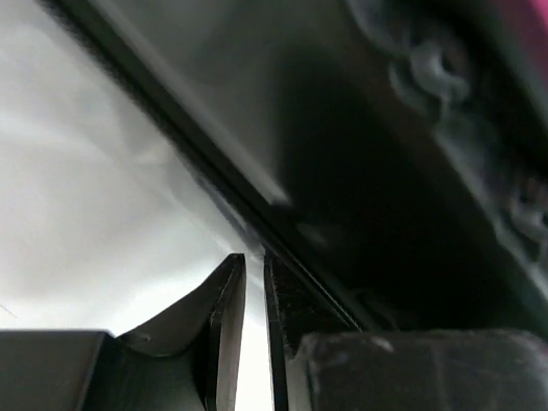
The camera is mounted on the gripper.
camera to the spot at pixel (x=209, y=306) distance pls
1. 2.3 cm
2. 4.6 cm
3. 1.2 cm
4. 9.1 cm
4
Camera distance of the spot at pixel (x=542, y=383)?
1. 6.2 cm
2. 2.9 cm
2
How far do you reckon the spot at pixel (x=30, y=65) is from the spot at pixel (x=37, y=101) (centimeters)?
1.2 cm
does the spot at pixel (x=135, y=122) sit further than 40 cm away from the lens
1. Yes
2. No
2
